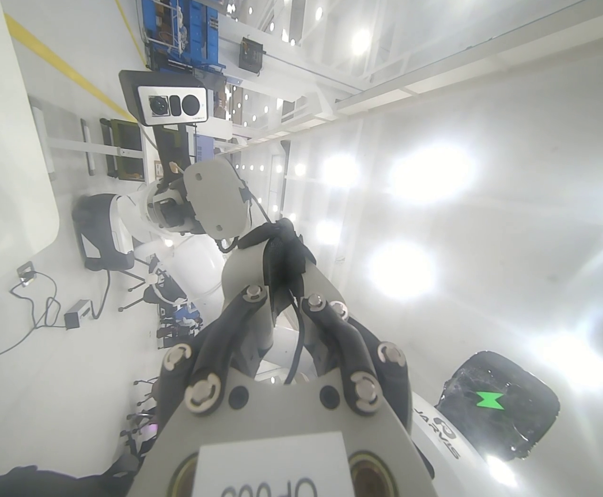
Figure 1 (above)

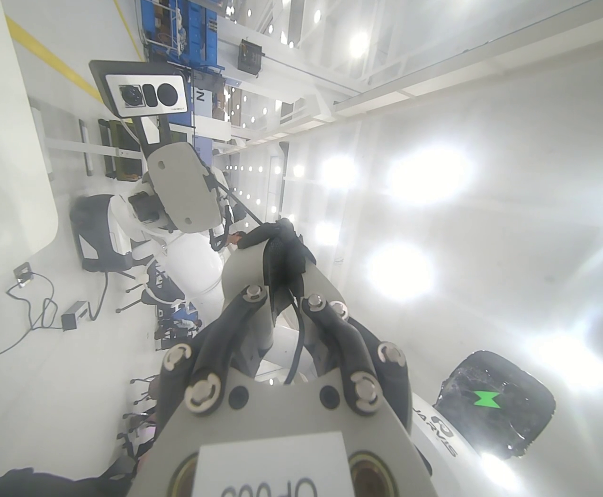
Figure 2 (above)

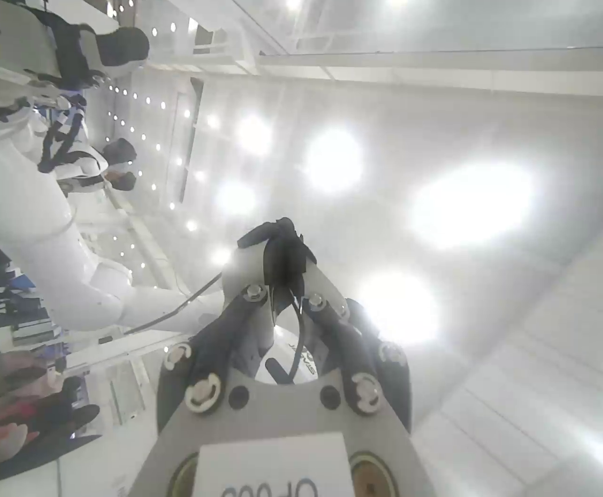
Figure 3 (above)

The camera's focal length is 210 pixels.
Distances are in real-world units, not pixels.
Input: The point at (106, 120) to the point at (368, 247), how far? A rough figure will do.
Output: The actual distance between the point at (106, 120) and the point at (368, 247) is close to 8.1 metres.
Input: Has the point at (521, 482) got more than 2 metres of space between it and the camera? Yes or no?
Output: Yes
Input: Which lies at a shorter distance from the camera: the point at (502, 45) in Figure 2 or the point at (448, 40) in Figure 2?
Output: Of the point at (448, 40) in Figure 2 and the point at (502, 45) in Figure 2, the one nearer the lens is the point at (502, 45) in Figure 2.
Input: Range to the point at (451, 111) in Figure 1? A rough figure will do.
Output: The camera depth at the point at (451, 111) in Figure 1 is 3.6 metres.
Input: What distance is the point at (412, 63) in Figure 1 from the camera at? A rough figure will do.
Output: Measured from the camera, the point at (412, 63) in Figure 1 is 4.0 metres away.
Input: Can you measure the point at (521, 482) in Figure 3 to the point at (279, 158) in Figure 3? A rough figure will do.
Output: The actual distance between the point at (521, 482) in Figure 3 and the point at (279, 158) in Figure 3 is close to 6.6 metres.
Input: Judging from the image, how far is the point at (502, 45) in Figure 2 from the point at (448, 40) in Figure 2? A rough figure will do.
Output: The point at (502, 45) in Figure 2 and the point at (448, 40) in Figure 2 sit about 0.9 metres from each other.
